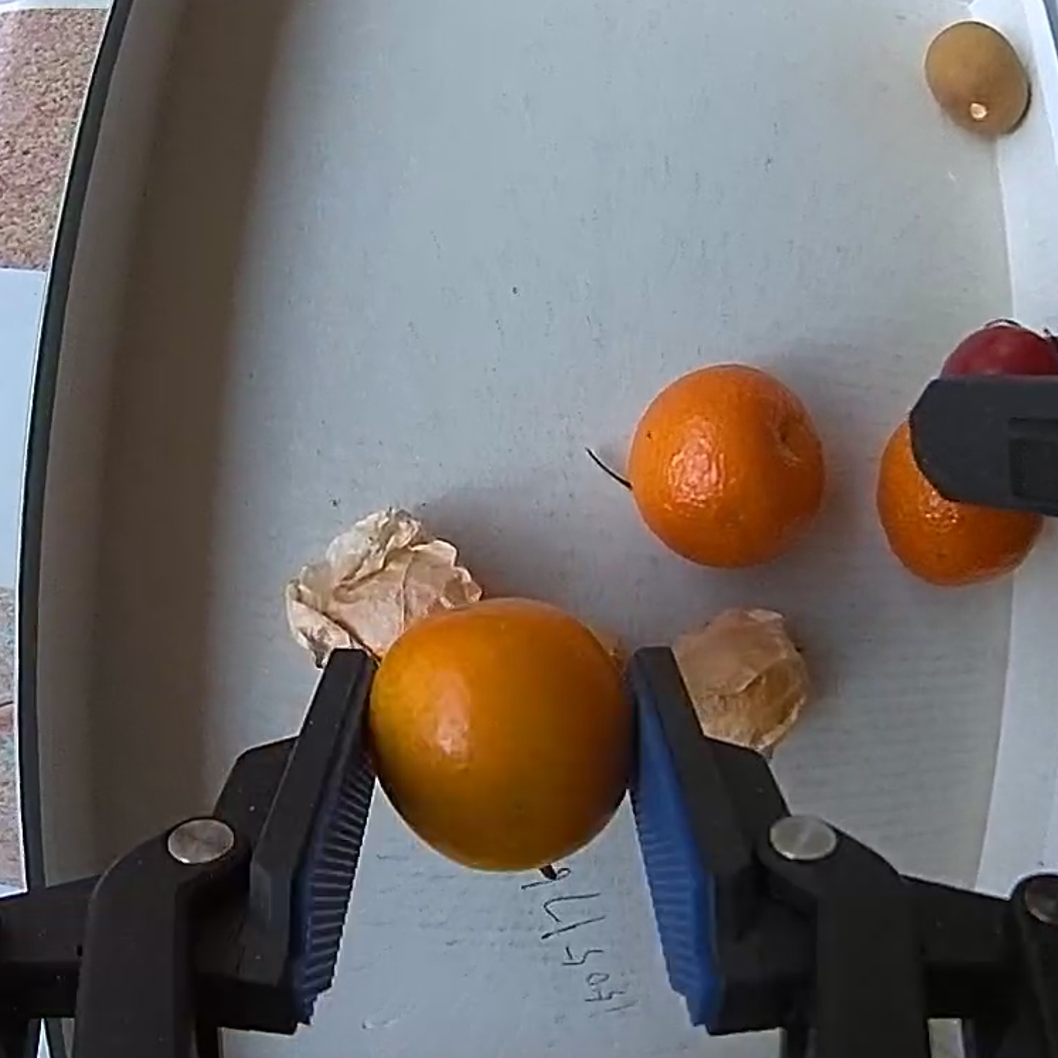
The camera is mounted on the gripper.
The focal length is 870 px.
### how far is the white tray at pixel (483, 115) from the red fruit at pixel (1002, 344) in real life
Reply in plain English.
It comes to 0.11 meters.

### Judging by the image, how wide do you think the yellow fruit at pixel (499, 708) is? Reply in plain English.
My estimate is 0.03 meters.

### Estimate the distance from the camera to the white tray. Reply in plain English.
Somewhere near 0.17 meters.

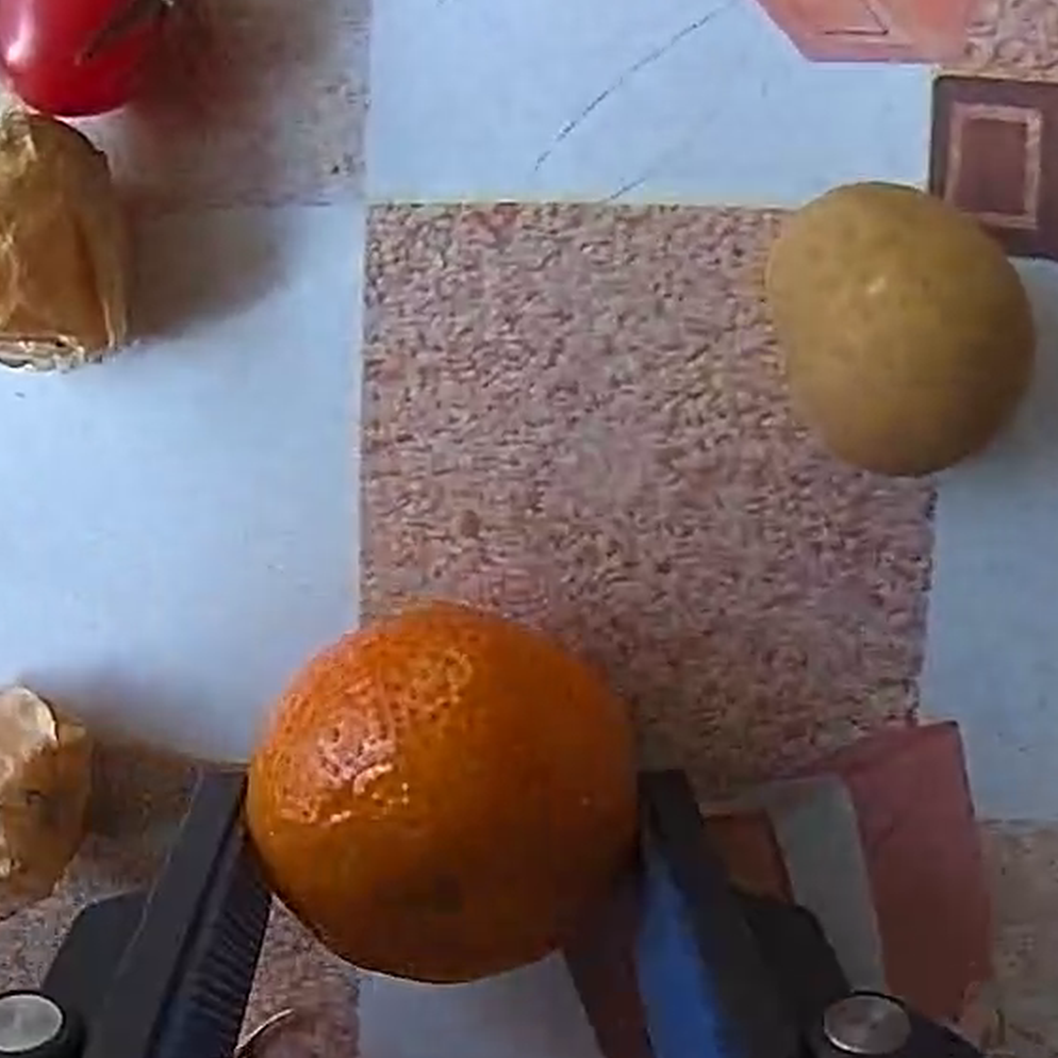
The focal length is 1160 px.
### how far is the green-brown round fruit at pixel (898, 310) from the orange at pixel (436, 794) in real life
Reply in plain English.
It comes to 0.06 meters.

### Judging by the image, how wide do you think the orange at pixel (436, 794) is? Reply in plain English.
My estimate is 0.04 meters.

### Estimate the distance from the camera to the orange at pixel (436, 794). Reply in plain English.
Somewhere near 0.10 meters.

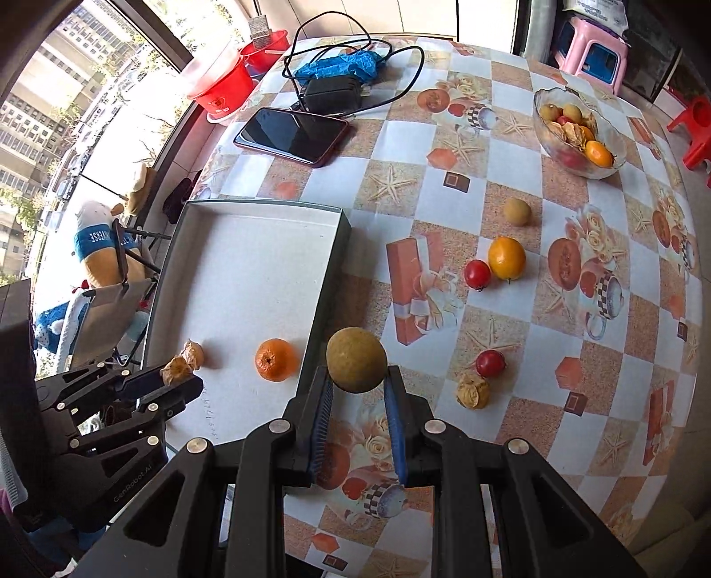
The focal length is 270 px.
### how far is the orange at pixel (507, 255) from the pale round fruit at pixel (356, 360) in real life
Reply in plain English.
It comes to 0.15 meters.

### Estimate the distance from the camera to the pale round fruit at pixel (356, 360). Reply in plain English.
Somewhere near 0.10 meters.

